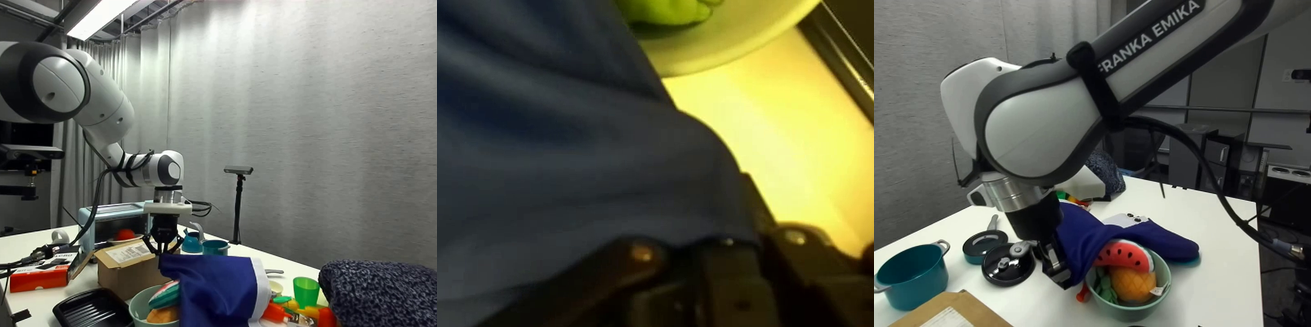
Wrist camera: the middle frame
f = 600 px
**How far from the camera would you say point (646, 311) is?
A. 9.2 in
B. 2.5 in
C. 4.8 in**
C

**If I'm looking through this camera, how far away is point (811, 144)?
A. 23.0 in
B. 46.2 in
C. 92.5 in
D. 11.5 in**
D

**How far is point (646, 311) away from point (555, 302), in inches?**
0.9 in

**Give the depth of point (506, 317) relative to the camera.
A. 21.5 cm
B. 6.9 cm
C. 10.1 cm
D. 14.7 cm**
C

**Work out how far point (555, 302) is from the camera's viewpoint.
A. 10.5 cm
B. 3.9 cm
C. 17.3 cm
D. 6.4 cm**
A

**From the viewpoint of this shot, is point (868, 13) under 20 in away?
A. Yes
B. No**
A

